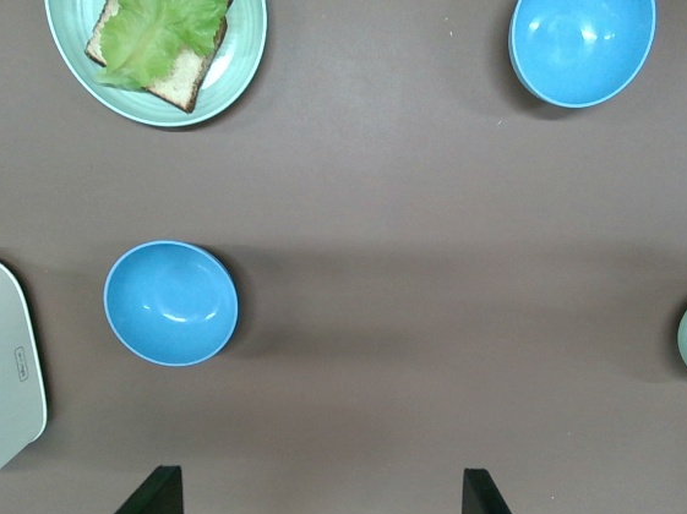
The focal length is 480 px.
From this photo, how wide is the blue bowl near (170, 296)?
13.5 centimetres.
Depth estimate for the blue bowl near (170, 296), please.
53.6 centimetres.
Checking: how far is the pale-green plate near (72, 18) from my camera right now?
45.0 centimetres.
